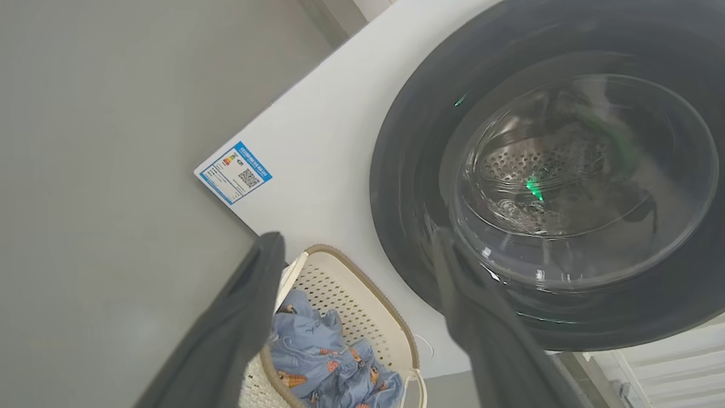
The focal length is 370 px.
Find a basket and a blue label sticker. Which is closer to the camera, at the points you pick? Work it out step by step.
Basket: at (323, 274), depth ≈ 58.1 cm
Blue label sticker: at (235, 173), depth ≈ 52.4 cm
Compare the depths: 52.4 < 58.1
Closer: blue label sticker
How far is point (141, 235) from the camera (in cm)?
46.9
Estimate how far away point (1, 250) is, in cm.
35.3
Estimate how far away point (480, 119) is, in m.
0.408
